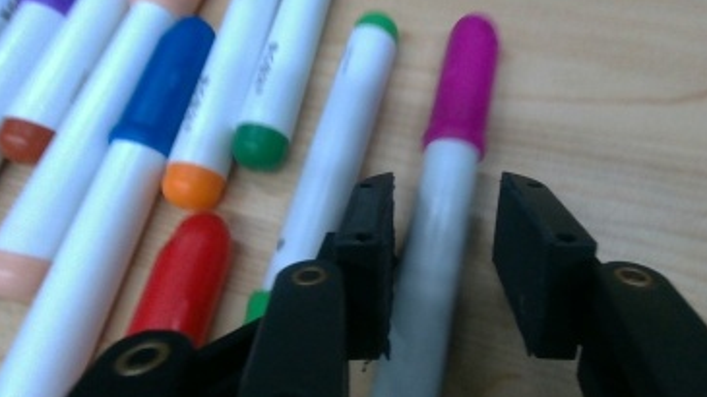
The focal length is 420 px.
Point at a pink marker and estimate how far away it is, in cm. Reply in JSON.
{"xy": [409, 374], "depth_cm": 9.0}
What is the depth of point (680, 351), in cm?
5.3
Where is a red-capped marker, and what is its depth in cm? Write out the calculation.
Pixel: (188, 274)
Opposite edges: (153, 267), (219, 290)
Apparent span = √((219 − 153)² + (290 − 267)²) = 70 px
Real span ≈ 1.6 cm
Depth = focal length × real span ÷ apparent span = 420 × 1.6 ÷ 70 = 9.6 cm
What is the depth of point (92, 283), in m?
0.10
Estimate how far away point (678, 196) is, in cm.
11.7
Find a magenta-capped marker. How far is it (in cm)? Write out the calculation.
Pixel: (471, 55)
Opposite edges: (441, 78), (491, 87)
Apparent span = √((491 − 441)² + (87 − 78)²) = 51 px
Real span ≈ 1.5 cm
Depth = focal length × real span ÷ apparent span = 420 × 1.5 ÷ 51 = 12.4 cm
